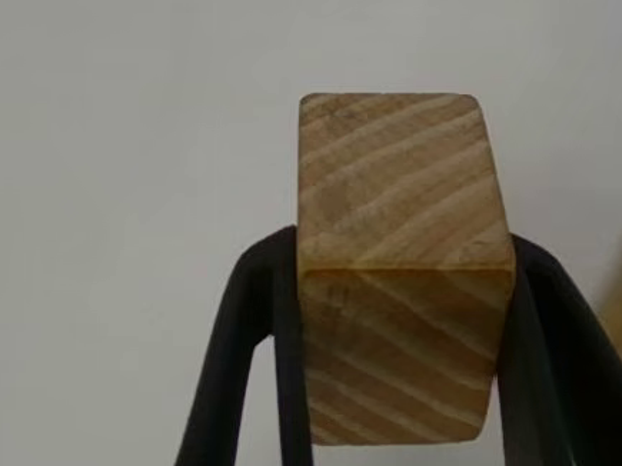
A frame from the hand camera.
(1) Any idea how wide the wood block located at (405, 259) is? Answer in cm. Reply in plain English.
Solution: It's about 2.4 cm across.
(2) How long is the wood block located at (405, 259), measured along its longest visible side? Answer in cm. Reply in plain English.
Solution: Around 4.7 cm long.
